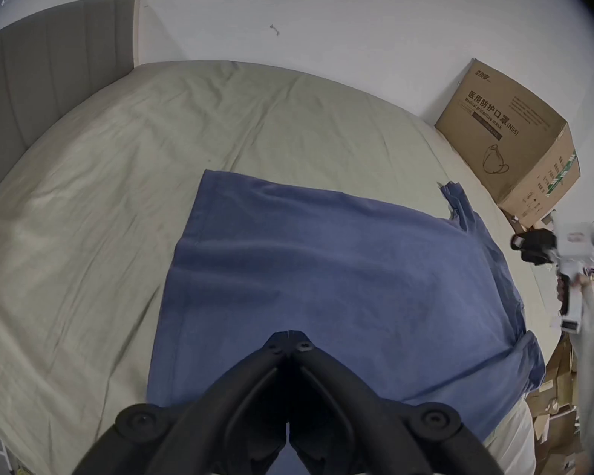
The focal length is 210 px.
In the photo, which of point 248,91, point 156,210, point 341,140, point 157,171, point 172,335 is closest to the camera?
point 172,335

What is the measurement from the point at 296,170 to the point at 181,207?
163mm

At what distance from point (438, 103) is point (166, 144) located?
1.243 metres

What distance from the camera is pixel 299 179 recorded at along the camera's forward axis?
284 millimetres

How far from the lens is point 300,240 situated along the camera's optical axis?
22.2 centimetres

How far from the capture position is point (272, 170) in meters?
0.281

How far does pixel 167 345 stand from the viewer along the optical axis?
0.433ft

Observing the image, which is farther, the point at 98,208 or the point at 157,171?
the point at 157,171

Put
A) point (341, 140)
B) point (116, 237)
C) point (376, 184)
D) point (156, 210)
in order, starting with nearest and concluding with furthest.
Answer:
point (116, 237) → point (156, 210) → point (376, 184) → point (341, 140)

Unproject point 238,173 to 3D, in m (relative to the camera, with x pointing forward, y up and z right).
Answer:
(0.261, 0.083, -0.074)

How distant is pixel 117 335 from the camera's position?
121 mm

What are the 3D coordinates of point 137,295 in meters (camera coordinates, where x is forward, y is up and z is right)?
(0.146, -0.049, -0.137)

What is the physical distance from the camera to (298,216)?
24.1cm

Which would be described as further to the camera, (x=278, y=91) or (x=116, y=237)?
(x=278, y=91)

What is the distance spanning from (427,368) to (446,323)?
0.223 feet

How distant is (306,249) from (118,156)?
11.85 inches

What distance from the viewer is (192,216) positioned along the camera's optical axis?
204 millimetres

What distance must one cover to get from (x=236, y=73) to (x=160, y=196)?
57.9cm

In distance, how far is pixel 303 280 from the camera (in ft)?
0.647

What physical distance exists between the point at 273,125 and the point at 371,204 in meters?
0.229

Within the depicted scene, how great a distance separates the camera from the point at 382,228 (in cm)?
27.5

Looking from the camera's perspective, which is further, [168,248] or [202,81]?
[202,81]

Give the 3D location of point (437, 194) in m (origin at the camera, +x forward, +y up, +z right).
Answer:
(0.399, 0.095, 0.305)
